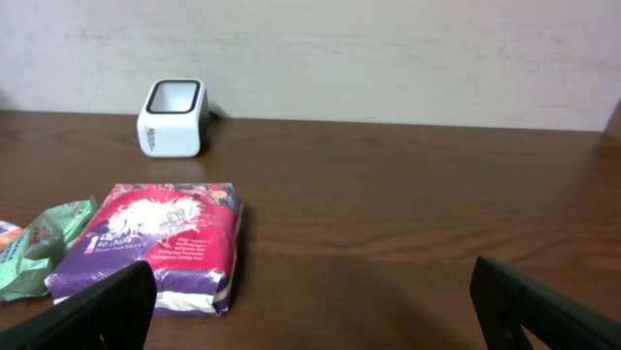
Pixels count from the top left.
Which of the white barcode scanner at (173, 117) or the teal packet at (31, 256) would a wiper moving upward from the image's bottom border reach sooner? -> the teal packet
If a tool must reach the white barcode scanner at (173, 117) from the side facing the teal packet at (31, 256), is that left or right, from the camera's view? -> left
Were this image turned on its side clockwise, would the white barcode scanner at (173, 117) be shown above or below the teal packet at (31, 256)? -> below
